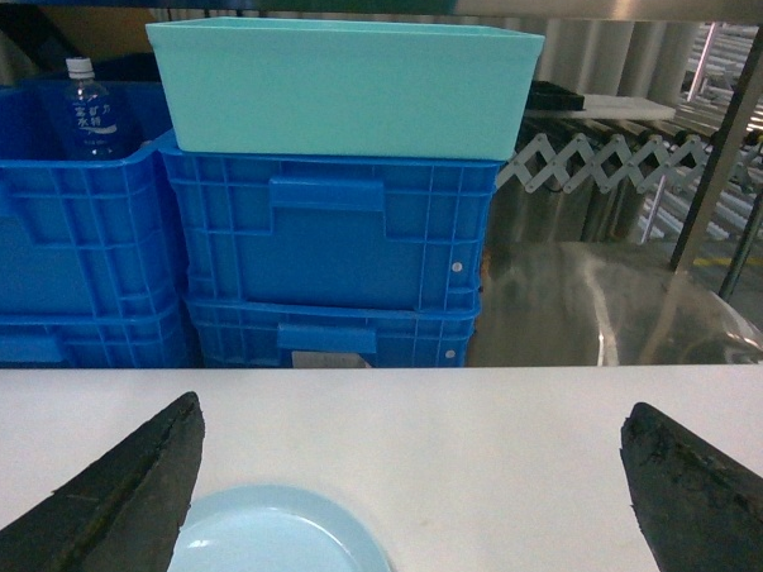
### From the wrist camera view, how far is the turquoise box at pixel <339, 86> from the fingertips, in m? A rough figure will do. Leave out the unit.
0.37

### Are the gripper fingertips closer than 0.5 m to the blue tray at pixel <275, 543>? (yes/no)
yes

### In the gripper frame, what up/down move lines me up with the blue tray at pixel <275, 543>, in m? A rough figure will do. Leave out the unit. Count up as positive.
-0.25

